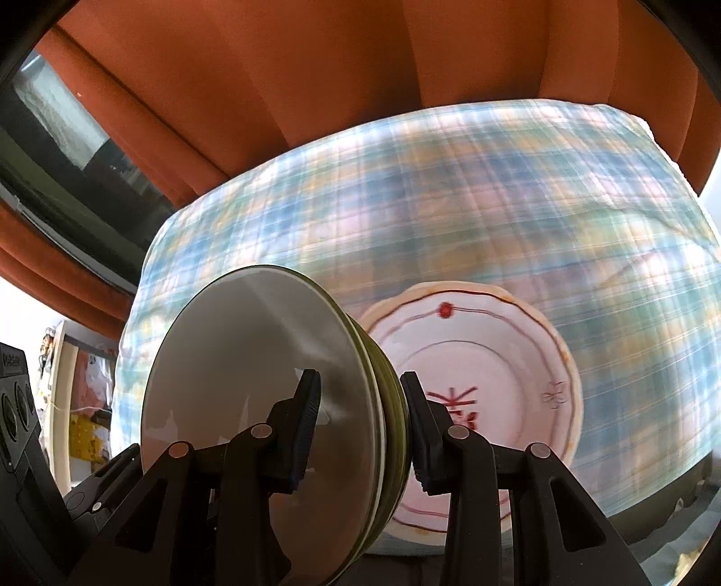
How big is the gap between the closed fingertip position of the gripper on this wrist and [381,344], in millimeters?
78

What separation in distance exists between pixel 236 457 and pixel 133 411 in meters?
0.479

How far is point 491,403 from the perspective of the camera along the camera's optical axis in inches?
7.09

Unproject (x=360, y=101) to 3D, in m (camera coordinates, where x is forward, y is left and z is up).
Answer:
(0.379, -0.004, 0.353)

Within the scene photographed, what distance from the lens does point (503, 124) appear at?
1.056 ft

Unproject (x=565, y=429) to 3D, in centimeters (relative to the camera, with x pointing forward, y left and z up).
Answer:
(13.5, -13.9, -8.1)

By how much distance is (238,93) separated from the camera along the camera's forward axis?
328 mm

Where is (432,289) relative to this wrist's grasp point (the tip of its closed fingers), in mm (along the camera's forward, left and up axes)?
(86, -58, 51)

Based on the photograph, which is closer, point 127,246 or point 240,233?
point 240,233

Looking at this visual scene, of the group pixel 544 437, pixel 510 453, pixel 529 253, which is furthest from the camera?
pixel 529 253

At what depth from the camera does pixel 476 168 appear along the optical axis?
304mm

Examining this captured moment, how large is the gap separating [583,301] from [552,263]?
0.165 feet

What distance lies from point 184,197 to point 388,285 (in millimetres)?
576

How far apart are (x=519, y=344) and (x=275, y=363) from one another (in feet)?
0.533

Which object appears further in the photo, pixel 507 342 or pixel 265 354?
pixel 507 342

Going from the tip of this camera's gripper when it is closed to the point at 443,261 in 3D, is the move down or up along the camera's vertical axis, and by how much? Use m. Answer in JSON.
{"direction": "up", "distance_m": 0.084}

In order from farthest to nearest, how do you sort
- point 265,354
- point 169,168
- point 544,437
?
1. point 169,168
2. point 544,437
3. point 265,354

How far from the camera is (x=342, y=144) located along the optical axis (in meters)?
0.406

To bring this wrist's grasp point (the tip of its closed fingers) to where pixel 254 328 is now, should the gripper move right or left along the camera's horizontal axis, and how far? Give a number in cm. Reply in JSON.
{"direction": "left", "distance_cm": 4.5}

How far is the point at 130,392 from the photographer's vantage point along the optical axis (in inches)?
14.19

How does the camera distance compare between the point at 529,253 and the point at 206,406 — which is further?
the point at 529,253

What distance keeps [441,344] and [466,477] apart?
0.516 feet

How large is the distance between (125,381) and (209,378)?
0.465m

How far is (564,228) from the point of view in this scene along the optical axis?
233mm

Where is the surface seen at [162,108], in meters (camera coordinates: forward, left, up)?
(0.299, 0.345, 0.352)

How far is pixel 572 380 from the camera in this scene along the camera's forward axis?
0.474 feet

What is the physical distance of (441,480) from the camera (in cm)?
6.0
